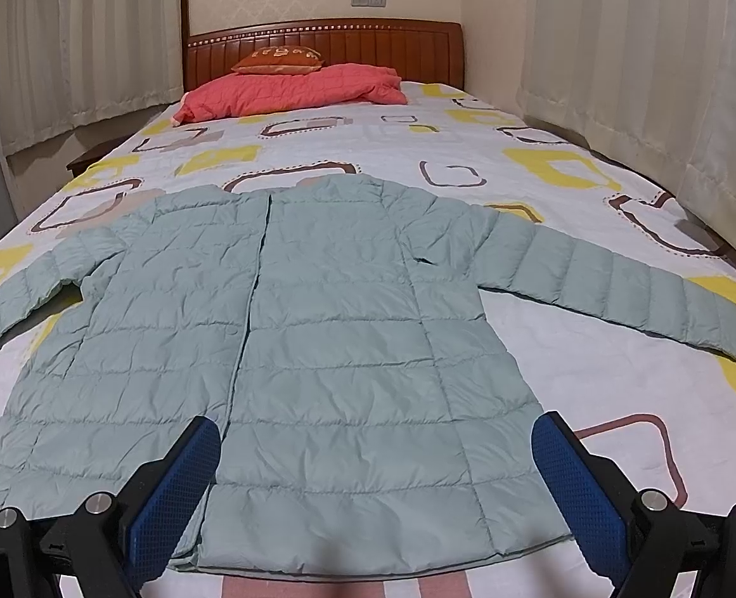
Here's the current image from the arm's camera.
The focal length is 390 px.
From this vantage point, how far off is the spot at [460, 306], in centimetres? It's 34.1 centimetres away.
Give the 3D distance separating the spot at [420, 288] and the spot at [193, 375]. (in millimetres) Approximately 213 millimetres.
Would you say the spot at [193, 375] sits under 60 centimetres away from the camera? Yes
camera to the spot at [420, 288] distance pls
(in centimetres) 35.9 centimetres from the camera.
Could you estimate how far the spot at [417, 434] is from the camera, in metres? I'd say 0.236 metres.
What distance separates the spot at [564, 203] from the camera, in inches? Depth: 22.7 inches.
